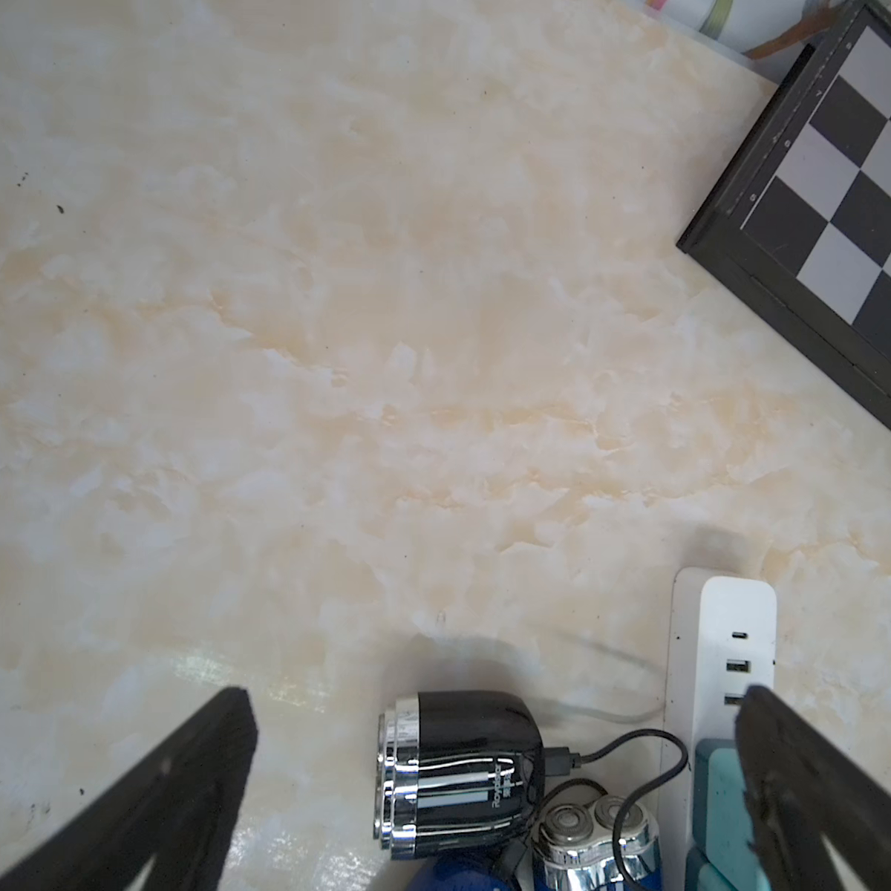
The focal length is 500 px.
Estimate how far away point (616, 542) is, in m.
0.252
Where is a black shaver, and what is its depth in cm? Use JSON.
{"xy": [459, 771], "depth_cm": 19.7}
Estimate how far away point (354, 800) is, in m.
0.218
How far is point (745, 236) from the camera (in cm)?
24.1
